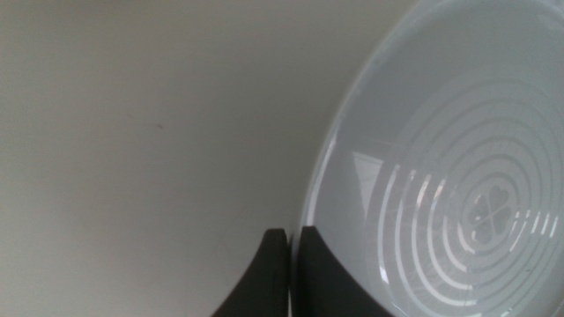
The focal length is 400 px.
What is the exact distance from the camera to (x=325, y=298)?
0.079 m

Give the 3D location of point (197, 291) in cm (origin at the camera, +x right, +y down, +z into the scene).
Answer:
(-3.9, 6.3, 18.9)

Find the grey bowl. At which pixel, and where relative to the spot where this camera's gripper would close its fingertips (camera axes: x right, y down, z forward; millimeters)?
[441, 176], offset (51, -25, 18)

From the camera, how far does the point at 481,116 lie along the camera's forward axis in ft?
0.451

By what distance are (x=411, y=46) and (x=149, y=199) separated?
5.00 inches

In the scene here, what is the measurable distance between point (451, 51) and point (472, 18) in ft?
0.041

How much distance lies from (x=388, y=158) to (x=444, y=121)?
0.077 feet

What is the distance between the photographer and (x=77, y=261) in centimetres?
17.9

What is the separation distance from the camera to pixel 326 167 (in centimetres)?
15.6

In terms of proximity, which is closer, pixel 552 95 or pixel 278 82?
pixel 552 95

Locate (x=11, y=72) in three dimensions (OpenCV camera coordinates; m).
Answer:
(-0.113, -0.036, 0.167)

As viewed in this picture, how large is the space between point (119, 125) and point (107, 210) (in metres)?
0.038

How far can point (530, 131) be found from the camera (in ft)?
0.470

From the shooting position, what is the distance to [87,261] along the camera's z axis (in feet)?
0.590

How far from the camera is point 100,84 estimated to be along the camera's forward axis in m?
0.175

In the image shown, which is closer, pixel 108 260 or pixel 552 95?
pixel 552 95

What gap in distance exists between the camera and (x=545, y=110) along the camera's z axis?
143mm
